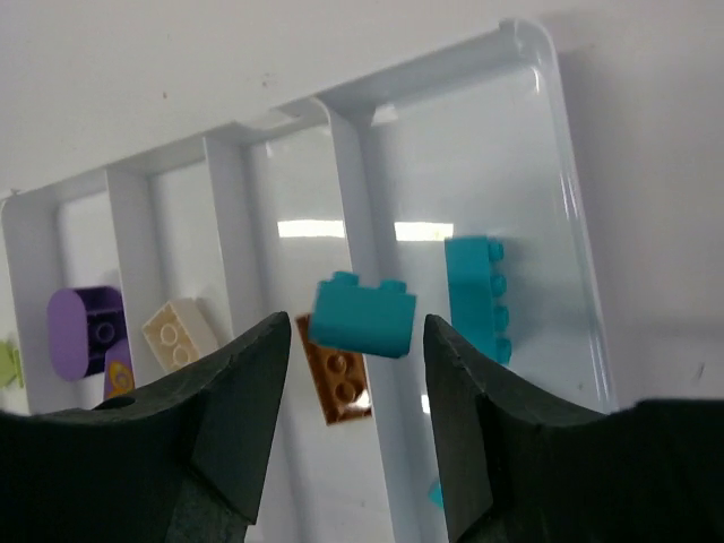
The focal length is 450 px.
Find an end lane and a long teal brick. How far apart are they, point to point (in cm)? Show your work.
End lane: at (453, 170), depth ~ 22.7 cm
Long teal brick: at (477, 296), depth ~ 19.6 cm
Difference across the image ~ 6.3 cm
Depth difference = 22.7 - 19.6 = 3.1 cm
Straight-line distance = sqrt(difference across the image**2 + depth difference**2) = sqrt(6.3**2 + 3.1**2) = 7.0 cm
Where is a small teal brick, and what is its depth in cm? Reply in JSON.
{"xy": [360, 317], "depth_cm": 15.3}
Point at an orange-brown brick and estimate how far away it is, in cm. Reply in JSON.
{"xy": [336, 382], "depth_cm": 24.5}
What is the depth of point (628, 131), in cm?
19.8
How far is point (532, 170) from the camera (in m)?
0.213
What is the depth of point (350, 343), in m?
0.152
